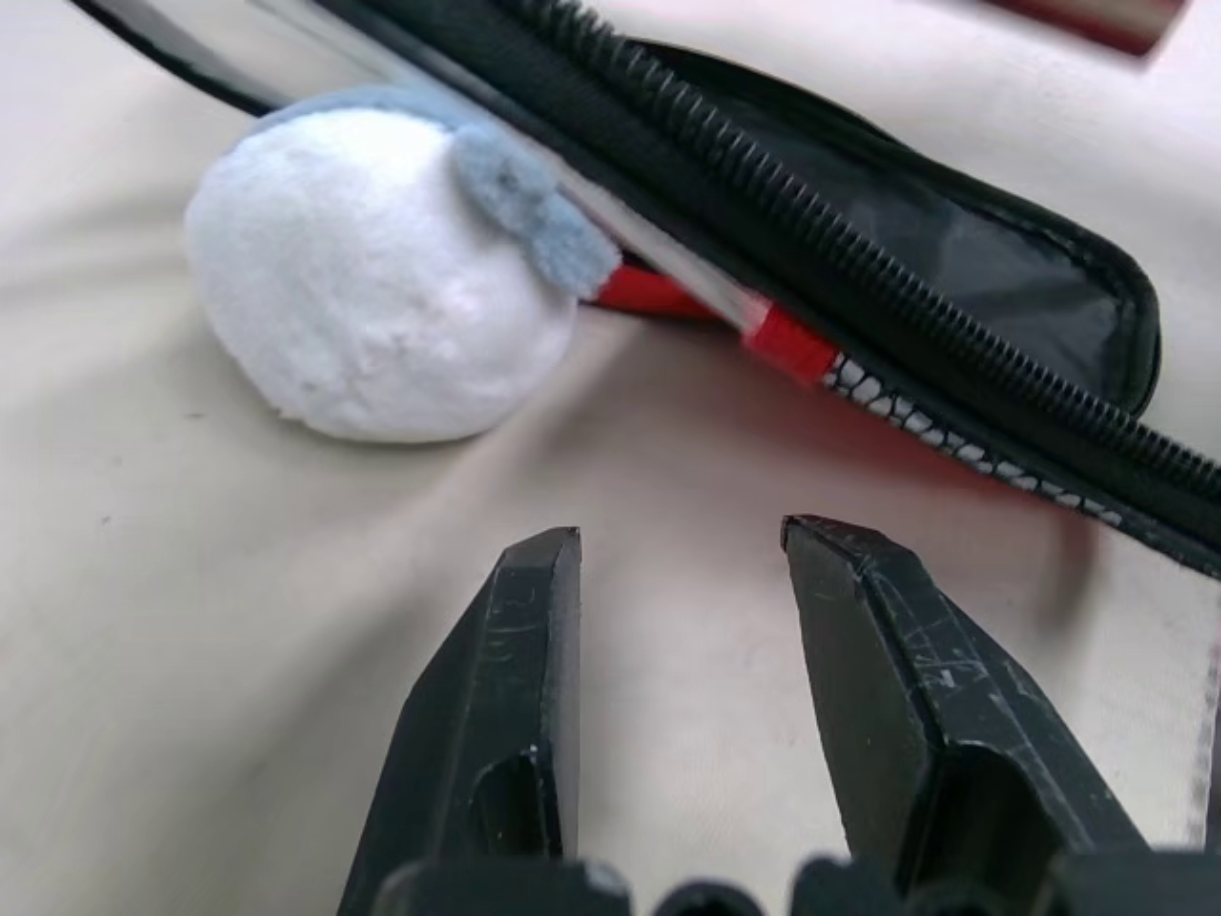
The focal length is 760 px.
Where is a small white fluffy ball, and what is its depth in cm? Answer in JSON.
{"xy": [382, 277], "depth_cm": 12.4}
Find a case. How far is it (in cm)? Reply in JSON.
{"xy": [859, 285], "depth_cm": 9.9}
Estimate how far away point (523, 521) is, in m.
0.155
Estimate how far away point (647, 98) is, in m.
0.089
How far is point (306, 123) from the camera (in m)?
0.126
